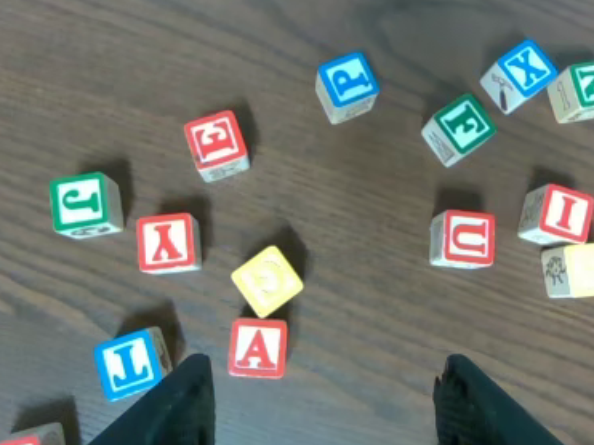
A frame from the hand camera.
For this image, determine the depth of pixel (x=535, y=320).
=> around 32.1 centimetres
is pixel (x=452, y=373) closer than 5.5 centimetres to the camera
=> nope
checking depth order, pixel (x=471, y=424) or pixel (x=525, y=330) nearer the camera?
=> pixel (x=471, y=424)
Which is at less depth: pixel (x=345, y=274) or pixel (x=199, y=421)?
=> pixel (x=199, y=421)
